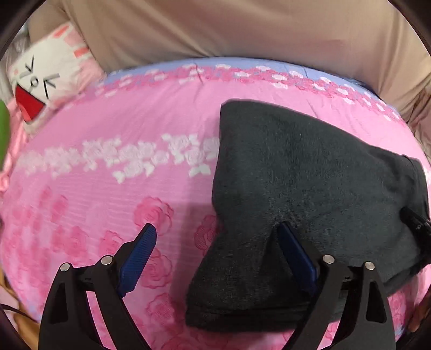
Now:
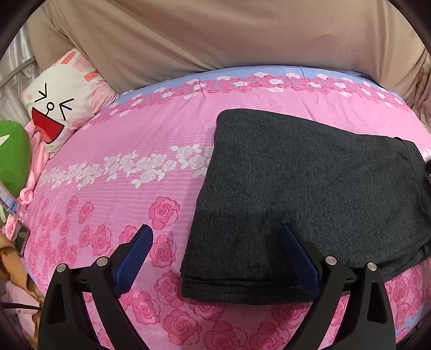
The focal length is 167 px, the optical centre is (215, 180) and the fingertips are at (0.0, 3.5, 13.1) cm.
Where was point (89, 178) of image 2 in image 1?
[65, 166]
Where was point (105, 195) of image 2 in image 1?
[81, 189]
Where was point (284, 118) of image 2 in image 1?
[299, 115]
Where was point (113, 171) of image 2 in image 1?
[92, 159]
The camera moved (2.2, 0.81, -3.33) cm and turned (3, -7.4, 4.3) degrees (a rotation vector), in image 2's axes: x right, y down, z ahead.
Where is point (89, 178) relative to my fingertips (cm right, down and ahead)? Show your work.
In image 1: (65, 166)
Lens distortion: too large to triangulate
Depth: about 23.6 cm
Right of the camera: about -22.7 cm
Down from the camera: about -0.4 cm
Offset = (right, down, depth) - fingertips = (-22.7, -0.4, 23.6) - (0.0, 3.5, 13.1) = (-22.7, -3.9, 10.5) cm
If I closed now, would that point be between the fingertips? no
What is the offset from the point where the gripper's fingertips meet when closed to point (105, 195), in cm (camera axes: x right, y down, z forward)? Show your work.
In image 1: (81, 189)
Lens distortion: too large to triangulate
Depth: about 20.1 cm
Right of the camera: about -15.9 cm
Down from the camera: about 2.2 cm
Offset = (right, down, depth) - fingertips = (-15.9, 2.2, 20.1) - (0.0, 3.5, 13.1) = (-15.9, -1.3, 7.0) cm
If I closed now, would that point be between the fingertips? no
